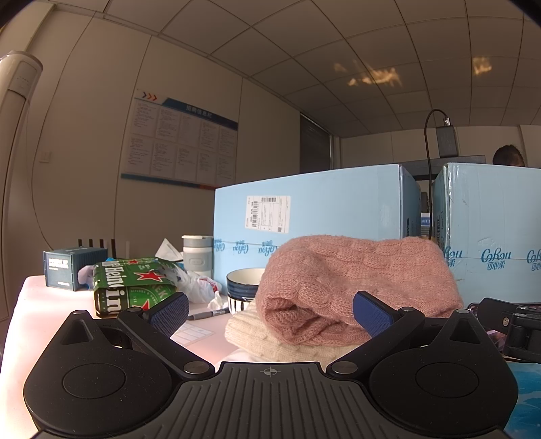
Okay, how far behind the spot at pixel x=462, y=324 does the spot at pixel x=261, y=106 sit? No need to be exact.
2.7 metres.
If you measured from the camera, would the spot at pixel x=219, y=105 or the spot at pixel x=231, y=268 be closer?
The spot at pixel x=231, y=268.
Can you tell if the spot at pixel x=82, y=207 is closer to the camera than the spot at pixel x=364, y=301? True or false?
False.
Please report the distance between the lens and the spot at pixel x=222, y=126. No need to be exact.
2.3 metres.
